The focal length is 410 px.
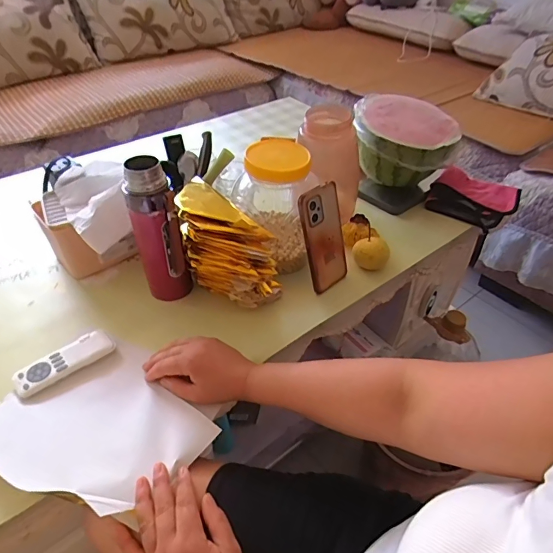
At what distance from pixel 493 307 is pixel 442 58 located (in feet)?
3.905

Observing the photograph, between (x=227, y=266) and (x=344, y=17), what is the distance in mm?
2109

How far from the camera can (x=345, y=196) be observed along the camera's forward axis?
853 mm

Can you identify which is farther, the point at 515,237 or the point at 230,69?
the point at 230,69

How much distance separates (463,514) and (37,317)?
622 millimetres

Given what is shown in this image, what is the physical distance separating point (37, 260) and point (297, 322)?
47.6cm

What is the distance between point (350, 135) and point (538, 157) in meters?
0.772

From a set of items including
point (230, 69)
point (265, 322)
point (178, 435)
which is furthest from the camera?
point (230, 69)

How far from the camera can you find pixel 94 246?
621 mm

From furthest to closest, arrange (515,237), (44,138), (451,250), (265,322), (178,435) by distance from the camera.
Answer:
(44,138), (515,237), (451,250), (265,322), (178,435)

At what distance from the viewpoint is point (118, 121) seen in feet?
4.731

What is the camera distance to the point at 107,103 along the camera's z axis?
1.483 metres

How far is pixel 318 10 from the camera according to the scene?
2.218 metres

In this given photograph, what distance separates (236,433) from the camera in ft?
2.752

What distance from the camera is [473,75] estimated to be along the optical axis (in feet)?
6.110

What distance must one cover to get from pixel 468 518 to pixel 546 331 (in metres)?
1.226

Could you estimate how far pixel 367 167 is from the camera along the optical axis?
85.3cm

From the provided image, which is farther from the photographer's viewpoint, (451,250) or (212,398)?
(451,250)

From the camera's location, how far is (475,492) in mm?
319

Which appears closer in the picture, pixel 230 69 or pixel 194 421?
pixel 194 421

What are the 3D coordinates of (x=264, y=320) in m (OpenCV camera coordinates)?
(-0.018, 0.068, 0.628)

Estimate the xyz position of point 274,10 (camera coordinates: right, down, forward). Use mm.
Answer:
(-6, -1241, 2033)

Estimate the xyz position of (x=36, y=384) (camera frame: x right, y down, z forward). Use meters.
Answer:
(-0.305, 0.138, 0.527)
